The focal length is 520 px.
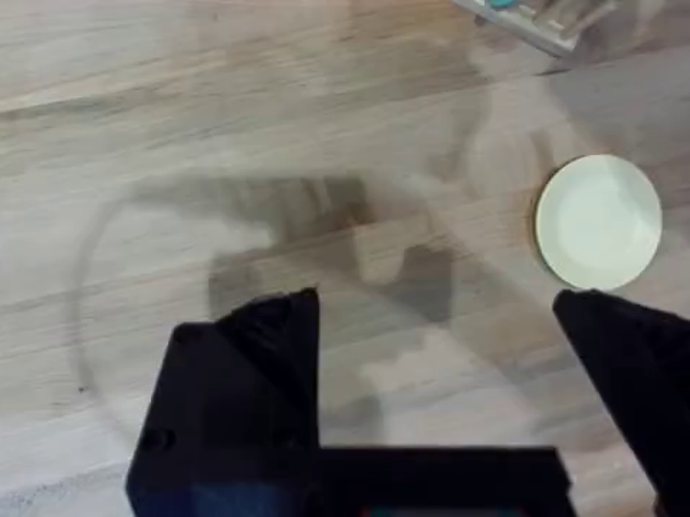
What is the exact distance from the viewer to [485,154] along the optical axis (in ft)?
1.442

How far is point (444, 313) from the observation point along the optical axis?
0.438 meters

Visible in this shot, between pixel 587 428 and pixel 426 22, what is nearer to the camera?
pixel 426 22

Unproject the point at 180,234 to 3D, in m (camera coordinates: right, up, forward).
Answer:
(-0.126, 0.018, 0.397)

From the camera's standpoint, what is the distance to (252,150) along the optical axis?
1.326ft

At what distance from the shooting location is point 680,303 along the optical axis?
47.8cm

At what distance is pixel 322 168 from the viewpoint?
16.34 inches

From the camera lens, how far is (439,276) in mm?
436

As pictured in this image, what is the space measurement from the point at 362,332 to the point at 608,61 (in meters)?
0.310

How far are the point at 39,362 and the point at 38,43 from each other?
235mm

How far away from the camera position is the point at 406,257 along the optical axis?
1.412 feet

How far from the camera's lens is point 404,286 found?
43.1 centimetres

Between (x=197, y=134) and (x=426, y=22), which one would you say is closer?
(x=197, y=134)

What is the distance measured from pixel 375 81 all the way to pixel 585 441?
35.7 cm

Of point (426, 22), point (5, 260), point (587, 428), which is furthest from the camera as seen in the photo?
point (587, 428)

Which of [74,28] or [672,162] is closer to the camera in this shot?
[74,28]

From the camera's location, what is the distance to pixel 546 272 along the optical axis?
0.454m

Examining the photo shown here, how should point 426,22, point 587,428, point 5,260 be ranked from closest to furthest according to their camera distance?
1. point 5,260
2. point 426,22
3. point 587,428

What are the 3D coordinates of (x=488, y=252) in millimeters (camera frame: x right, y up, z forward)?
(119, 5, 443)

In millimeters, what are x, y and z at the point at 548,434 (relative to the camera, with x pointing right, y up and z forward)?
(175, -152, 460)

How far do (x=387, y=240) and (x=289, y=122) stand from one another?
121 mm

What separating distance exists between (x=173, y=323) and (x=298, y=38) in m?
0.242

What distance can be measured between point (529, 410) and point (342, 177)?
25.5 cm
